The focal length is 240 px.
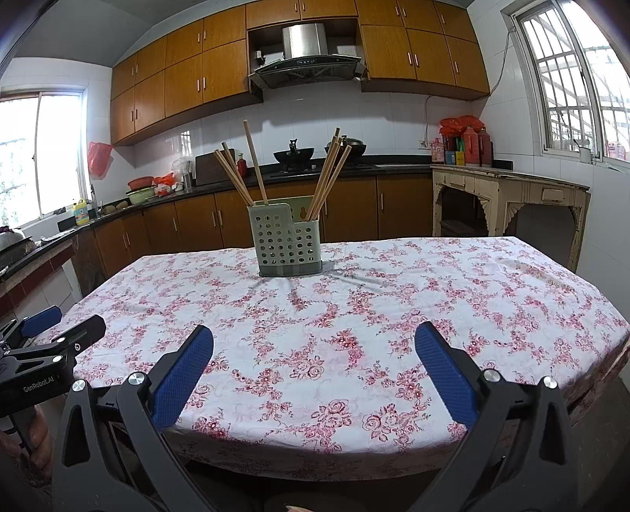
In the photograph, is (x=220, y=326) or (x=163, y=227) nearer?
(x=220, y=326)

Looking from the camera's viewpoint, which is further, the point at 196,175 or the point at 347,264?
the point at 196,175

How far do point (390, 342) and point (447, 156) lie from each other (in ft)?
6.879

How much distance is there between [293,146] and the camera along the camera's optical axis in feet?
5.234

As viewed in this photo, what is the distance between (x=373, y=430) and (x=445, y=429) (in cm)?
6.9

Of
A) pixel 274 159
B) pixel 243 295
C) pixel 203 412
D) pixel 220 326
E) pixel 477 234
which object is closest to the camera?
pixel 203 412

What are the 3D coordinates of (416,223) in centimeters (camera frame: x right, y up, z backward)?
(73.7, 23.7, -163.6)

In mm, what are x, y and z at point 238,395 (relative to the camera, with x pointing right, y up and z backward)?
(-81, -149, -220)

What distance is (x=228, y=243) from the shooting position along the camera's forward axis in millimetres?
1775

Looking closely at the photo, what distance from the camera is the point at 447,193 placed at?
1.483 m

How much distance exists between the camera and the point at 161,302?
0.408 m

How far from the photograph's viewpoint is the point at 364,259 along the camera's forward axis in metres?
0.528

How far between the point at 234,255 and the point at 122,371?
0.427 meters

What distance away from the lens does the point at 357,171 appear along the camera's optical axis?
1536mm

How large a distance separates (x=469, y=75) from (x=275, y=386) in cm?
240.3

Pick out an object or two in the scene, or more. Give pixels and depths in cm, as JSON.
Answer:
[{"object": "floral tablecloth", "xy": [354, 315], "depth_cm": 34.3}, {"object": "utensil holder", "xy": [285, 242], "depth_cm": 45.8}]

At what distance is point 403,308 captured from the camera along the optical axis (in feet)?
1.120

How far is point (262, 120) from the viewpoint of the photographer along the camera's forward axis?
1.945m
